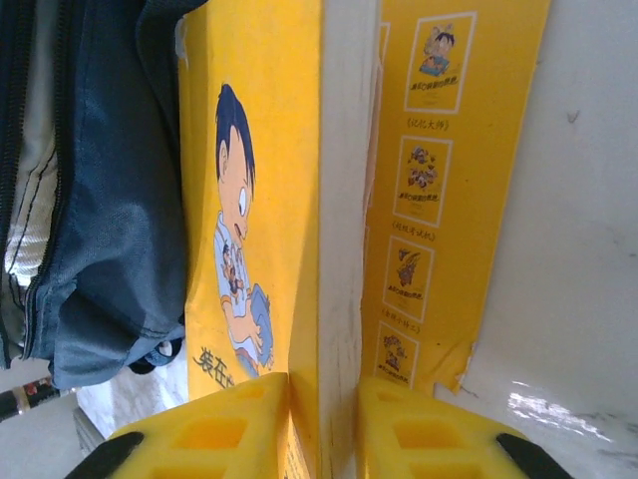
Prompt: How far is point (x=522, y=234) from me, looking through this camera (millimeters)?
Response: The camera is 89mm from point (x=522, y=234).

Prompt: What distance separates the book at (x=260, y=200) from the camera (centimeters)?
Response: 10.8cm.

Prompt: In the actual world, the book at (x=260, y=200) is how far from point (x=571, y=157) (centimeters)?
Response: Best guess: 7.4cm.

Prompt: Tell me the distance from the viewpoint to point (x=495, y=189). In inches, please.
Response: Somewhere near 3.6in.

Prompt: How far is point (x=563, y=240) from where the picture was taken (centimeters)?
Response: That's 8.3cm.

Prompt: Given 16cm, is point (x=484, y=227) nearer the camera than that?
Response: yes

